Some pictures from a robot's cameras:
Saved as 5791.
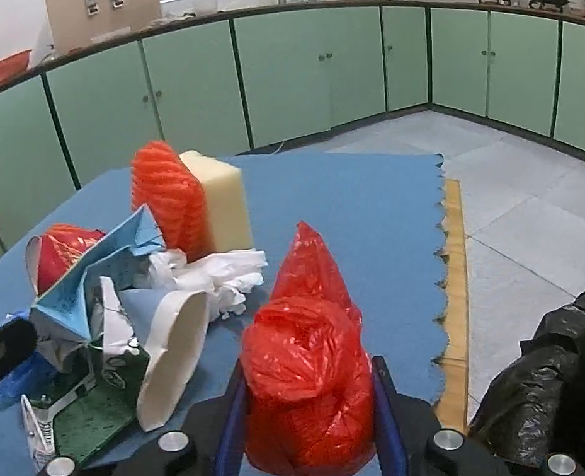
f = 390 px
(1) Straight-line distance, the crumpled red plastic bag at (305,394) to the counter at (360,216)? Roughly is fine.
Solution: 29 centimeters
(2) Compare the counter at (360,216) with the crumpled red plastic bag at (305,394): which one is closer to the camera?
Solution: The crumpled red plastic bag
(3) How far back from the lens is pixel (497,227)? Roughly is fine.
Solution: 121 centimeters
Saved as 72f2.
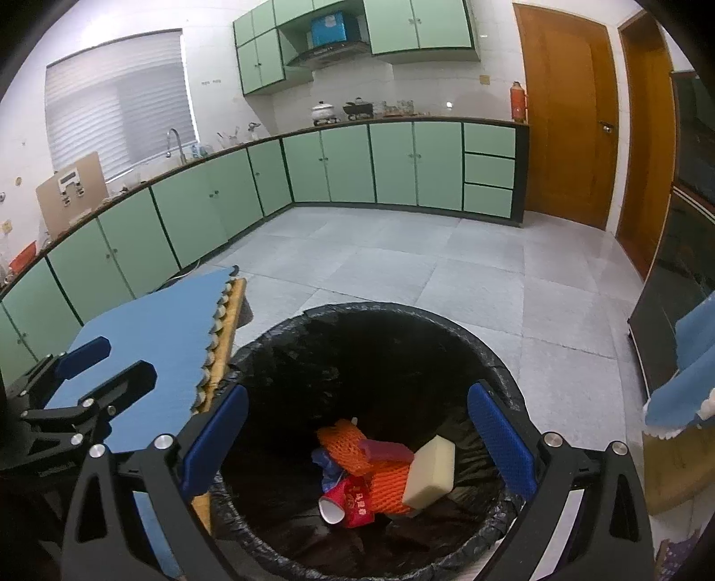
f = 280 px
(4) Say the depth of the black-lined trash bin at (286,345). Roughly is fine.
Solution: 33 centimeters
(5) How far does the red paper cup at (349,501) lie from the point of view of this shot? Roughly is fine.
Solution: 34 centimeters
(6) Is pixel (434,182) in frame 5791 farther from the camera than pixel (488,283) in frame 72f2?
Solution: No
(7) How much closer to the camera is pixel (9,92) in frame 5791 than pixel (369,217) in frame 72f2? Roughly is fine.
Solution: 94 centimeters
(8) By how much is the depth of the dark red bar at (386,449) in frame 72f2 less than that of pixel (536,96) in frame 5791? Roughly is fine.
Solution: 138 centimeters
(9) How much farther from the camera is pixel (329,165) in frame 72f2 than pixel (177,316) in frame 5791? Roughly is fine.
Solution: 199 centimeters
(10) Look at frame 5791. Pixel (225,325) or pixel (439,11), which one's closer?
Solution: Pixel (225,325)
